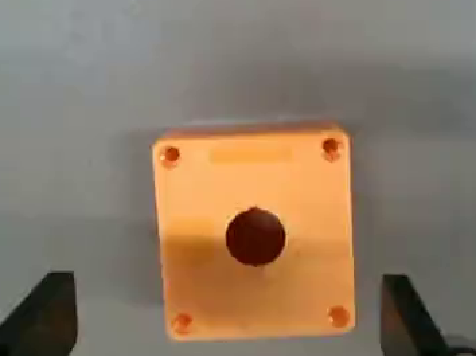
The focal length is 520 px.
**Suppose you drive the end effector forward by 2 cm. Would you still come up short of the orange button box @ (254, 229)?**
yes

